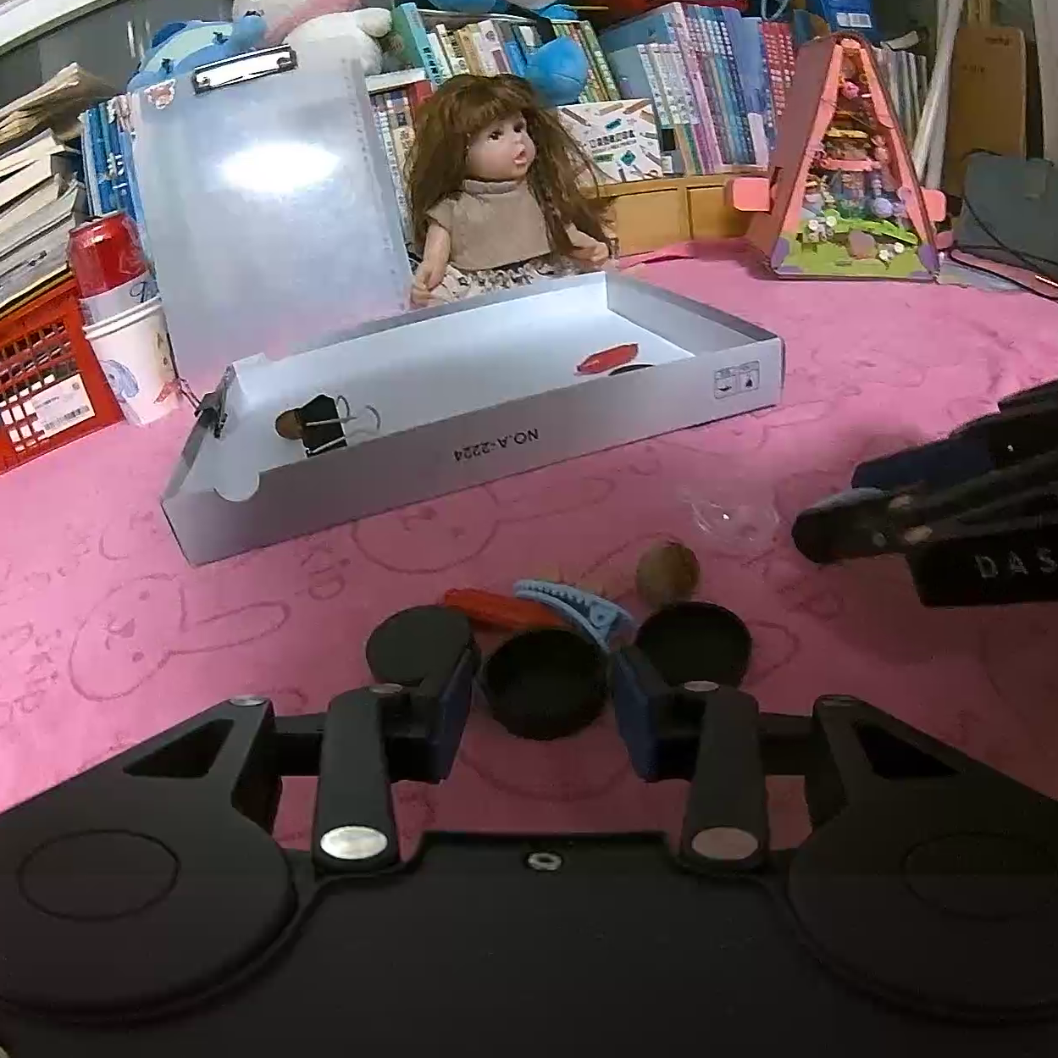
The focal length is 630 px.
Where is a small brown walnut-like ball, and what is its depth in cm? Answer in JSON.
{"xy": [667, 572], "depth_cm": 19.0}
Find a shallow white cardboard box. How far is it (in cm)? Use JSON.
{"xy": [412, 369], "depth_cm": 41.8}
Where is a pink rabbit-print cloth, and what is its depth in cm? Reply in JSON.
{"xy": [46, 629], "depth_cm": 22.3}
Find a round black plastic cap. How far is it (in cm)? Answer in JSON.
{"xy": [545, 683], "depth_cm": 17.0}
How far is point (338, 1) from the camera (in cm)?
49.5
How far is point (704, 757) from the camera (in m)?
0.078
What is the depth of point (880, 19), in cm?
61.1
